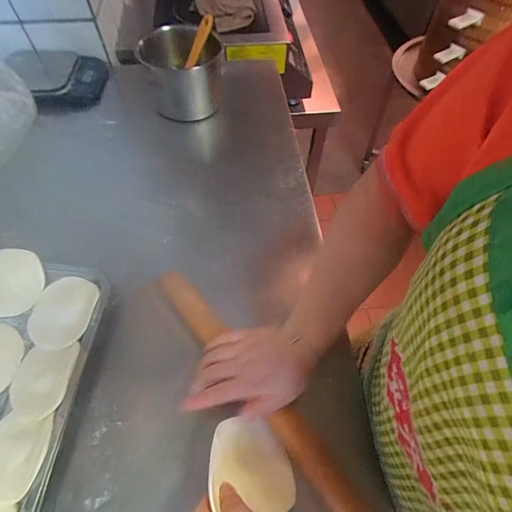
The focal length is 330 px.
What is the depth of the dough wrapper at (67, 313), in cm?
43.0
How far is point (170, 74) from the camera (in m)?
0.593
